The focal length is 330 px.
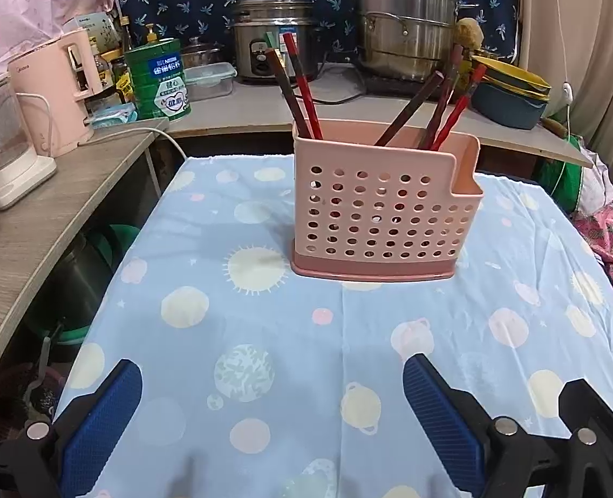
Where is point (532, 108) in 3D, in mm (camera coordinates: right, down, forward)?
(575, -352, 632)

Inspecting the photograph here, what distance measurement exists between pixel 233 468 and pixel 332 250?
0.22 meters

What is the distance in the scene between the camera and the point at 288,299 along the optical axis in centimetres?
31.6

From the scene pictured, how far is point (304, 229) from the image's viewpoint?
0.31 m

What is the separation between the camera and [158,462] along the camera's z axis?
0.634 ft

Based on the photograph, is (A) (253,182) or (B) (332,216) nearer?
(B) (332,216)

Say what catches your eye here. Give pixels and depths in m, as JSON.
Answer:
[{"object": "planet-print cloth", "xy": [268, 322], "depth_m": 0.296}]

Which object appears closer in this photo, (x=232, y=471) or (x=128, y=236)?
(x=232, y=471)

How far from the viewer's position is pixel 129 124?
1.966 feet

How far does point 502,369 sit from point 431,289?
0.374 feet

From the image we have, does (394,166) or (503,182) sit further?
(503,182)

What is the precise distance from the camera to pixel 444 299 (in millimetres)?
320

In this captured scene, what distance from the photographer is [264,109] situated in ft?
2.26

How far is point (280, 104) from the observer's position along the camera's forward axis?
0.71m

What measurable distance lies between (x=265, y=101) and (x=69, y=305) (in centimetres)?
62.1

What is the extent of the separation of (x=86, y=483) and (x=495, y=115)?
935mm

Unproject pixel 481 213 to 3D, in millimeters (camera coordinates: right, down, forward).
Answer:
(261, -54, 442)

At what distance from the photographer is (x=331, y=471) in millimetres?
201
